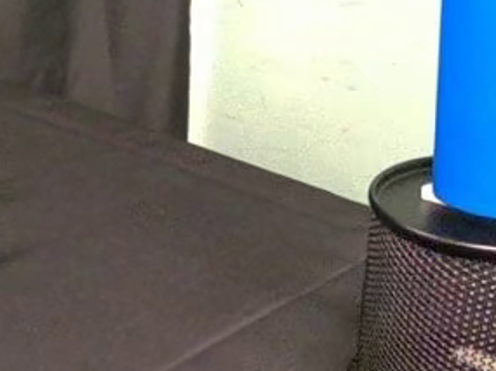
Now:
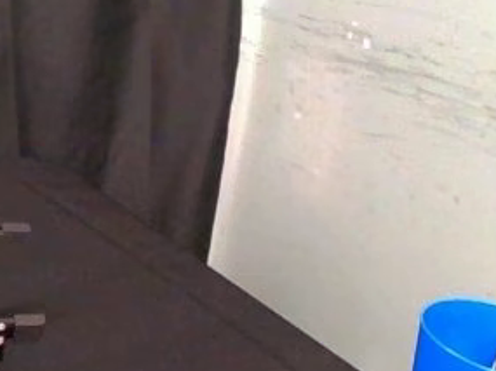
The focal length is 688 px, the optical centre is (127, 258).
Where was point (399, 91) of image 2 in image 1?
out of view
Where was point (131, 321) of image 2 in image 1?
[104, 190]
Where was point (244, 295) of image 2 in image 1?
[226, 159]
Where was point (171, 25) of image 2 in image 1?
out of view
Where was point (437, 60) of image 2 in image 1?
out of view
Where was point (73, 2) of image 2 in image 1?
out of view
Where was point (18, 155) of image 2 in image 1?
out of view
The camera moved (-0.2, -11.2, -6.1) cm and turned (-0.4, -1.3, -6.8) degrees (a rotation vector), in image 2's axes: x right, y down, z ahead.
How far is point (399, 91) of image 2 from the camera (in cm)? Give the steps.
Match in image 1: out of view, so can't triangulate
Estimated depth ≈ 78.4 cm
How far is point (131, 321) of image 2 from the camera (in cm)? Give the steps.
Match in image 1: (104, 190)
Lens distortion: small
Without the rotation = (104, 190) rotated by (0.4, 1.3, 6.8) degrees = (128, 184)
Disparity in y = 184 − 321 = -137 px
Pixels from centre = 184 − 258 = -74 px
Depth = (focal length × move down − pixels from centre × move ahead) / disparity = (688 × (-11.2) − (-74) × (-6.1)) / (-137) = (-7705.6 − 451.4) / (-137) = -8157 / (-137) = 59.5 cm
